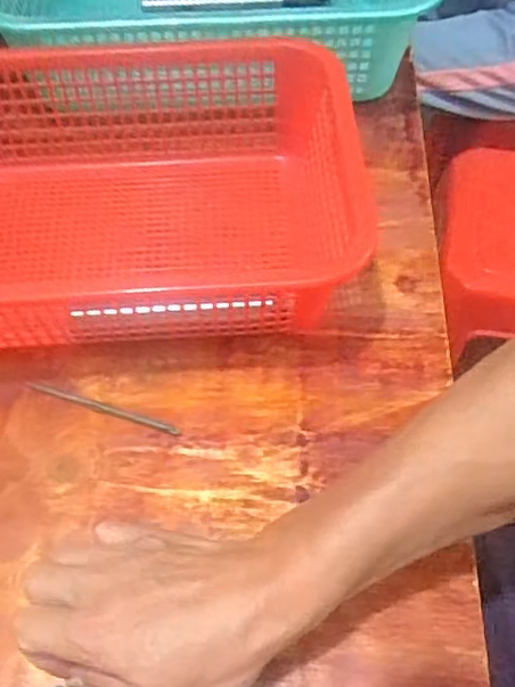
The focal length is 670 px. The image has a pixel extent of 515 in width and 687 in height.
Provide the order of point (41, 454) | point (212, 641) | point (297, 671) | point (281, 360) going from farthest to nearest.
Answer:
point (281, 360), point (41, 454), point (297, 671), point (212, 641)

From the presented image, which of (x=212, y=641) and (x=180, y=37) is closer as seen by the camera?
(x=212, y=641)

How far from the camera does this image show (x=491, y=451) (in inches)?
12.20

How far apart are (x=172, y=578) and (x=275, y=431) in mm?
143

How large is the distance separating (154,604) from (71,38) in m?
0.447

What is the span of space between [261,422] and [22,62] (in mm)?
333

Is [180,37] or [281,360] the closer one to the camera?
[281,360]

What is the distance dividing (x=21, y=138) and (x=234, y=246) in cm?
20.4

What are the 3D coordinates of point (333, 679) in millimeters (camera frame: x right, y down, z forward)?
(42, 184, 350)

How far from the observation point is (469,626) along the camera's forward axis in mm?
365

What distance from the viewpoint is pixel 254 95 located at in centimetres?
57.4

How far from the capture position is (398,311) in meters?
0.507

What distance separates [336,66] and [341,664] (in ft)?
1.384

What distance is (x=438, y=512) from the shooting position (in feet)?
1.030

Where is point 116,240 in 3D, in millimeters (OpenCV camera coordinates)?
(-112, -79, 552)

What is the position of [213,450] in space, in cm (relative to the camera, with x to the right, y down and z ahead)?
(-2.8, 7.2, 43.8)

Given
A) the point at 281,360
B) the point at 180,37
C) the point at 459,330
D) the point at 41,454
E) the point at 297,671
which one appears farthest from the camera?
the point at 459,330

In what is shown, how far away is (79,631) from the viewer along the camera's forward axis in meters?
0.316

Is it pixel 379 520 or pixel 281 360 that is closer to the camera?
pixel 379 520

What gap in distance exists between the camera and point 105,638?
1.016 feet

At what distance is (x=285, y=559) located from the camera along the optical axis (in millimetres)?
319

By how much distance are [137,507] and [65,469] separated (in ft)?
0.179

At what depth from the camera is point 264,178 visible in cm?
59.3
